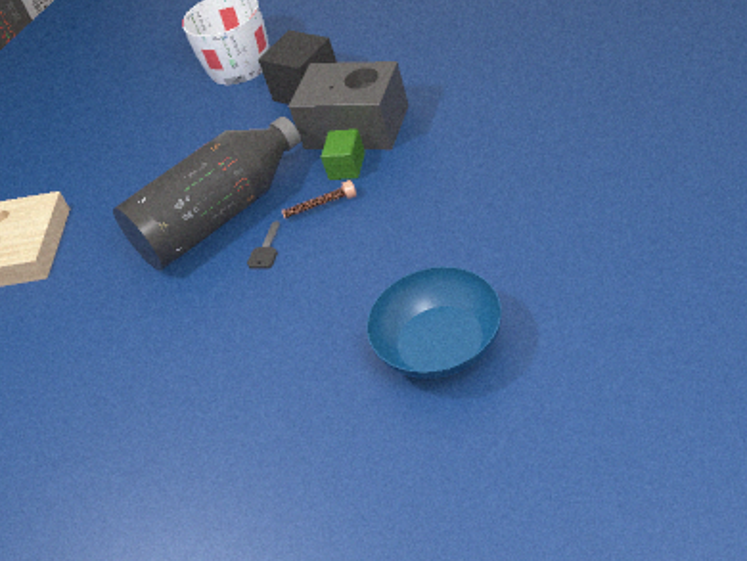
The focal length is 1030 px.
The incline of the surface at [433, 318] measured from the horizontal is 1 deg.
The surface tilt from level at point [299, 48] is 1 deg.
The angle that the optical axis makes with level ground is 45 deg.
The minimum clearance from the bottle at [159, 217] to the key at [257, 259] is 2.8 centimeters.
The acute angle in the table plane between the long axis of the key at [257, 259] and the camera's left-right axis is 76 deg.
